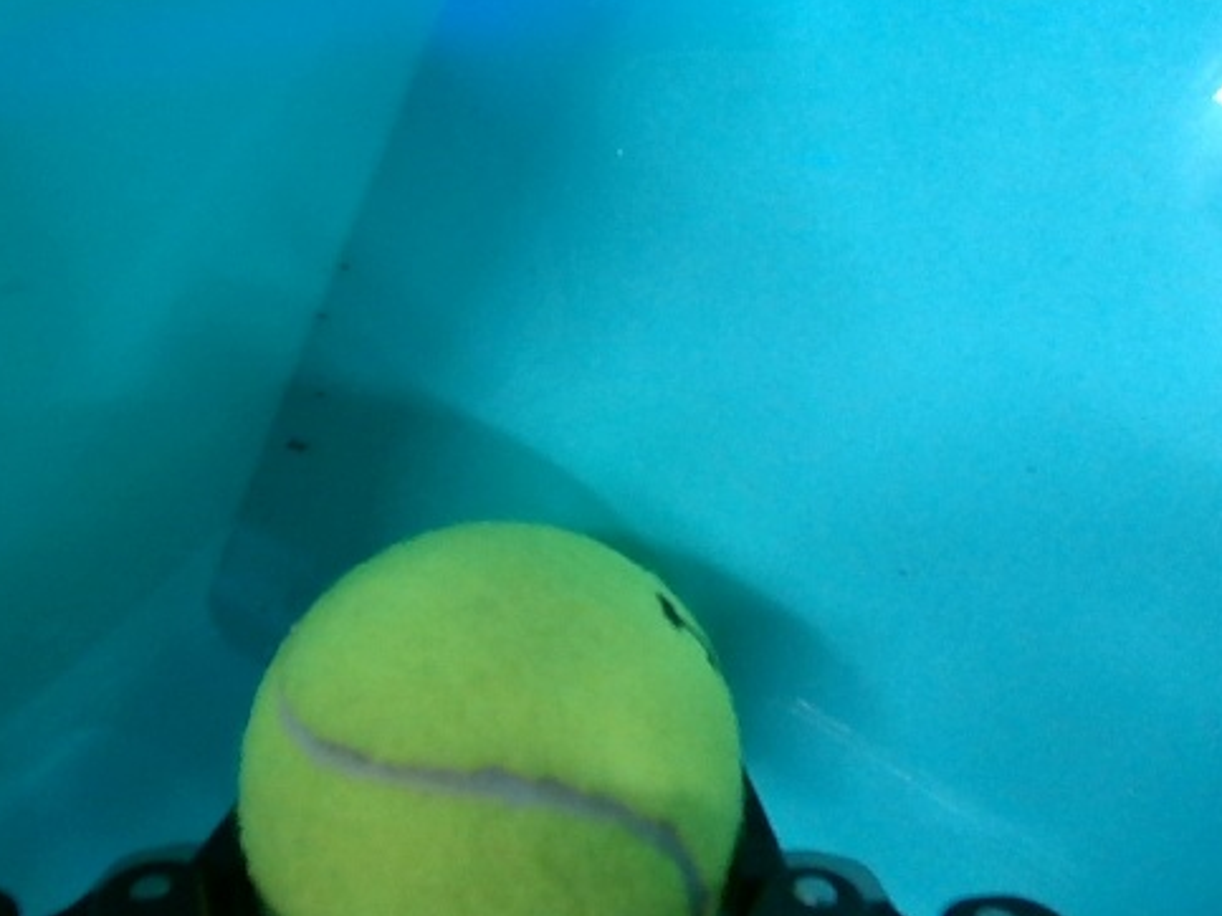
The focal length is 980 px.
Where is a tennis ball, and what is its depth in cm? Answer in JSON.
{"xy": [492, 775], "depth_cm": 10.4}
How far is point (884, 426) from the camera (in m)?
0.148
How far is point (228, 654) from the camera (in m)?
0.189
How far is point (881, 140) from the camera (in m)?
0.136
